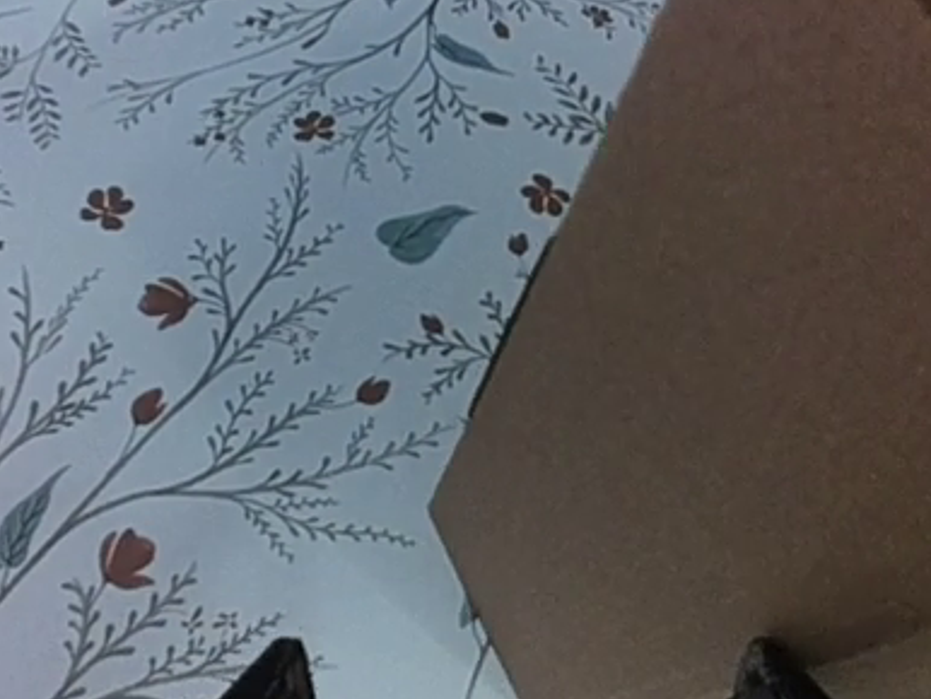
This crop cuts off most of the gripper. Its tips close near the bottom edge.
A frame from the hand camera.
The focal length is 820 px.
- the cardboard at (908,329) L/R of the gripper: Right
